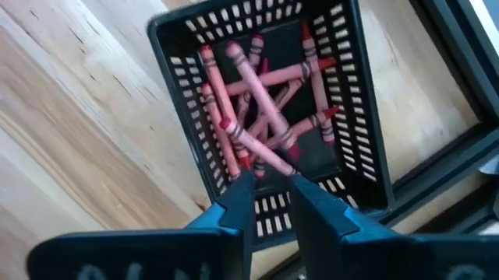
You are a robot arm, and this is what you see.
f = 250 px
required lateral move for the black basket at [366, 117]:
Right
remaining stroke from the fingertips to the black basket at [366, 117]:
0.056 meters
